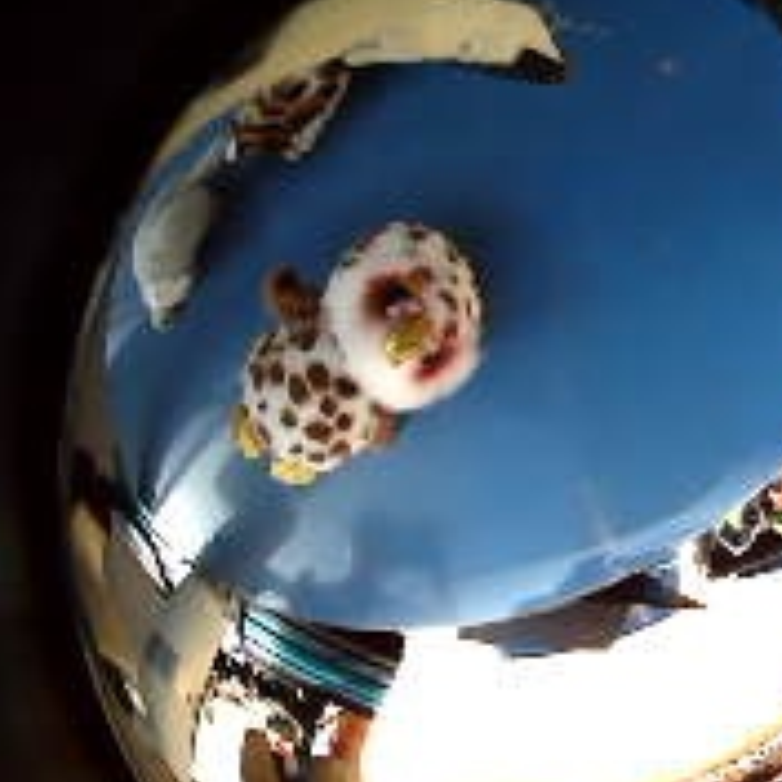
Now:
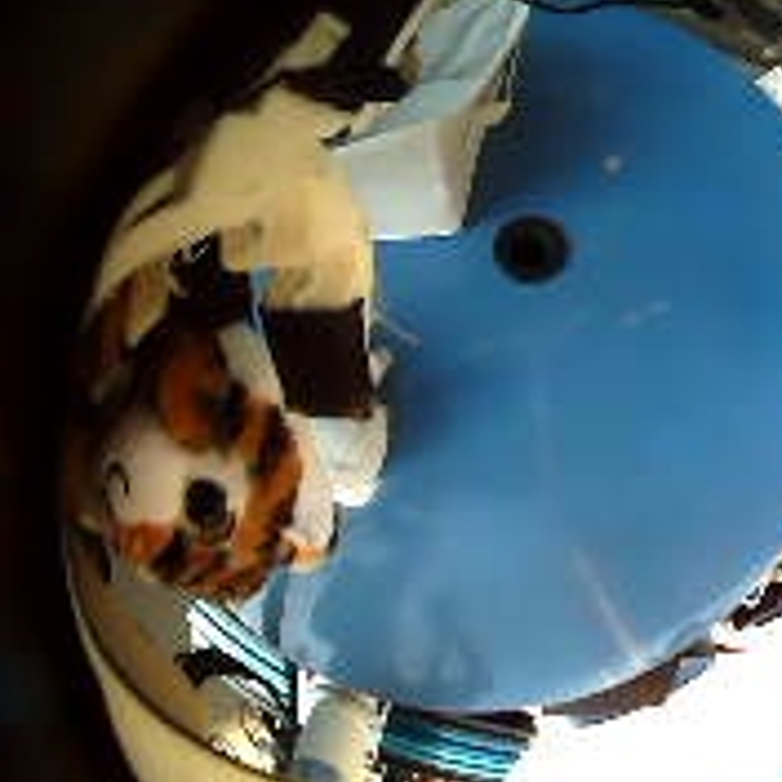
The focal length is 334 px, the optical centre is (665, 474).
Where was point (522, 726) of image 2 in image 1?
[381, 651]
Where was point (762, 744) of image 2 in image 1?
[727, 697]
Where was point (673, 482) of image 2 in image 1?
[575, 292]
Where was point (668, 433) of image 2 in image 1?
[575, 203]
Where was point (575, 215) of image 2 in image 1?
out of view
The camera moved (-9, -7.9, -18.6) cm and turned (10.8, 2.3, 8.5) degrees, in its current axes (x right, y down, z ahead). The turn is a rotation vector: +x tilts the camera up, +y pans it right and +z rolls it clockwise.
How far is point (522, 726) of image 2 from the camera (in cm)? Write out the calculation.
In image 1: (381, 651)
Lens distortion: too large to triangulate
Estimated depth ≈ 41.3 cm
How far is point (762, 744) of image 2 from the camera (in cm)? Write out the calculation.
In image 1: (727, 697)
Lens distortion: too large to triangulate
Estimated depth ≈ 239.8 cm
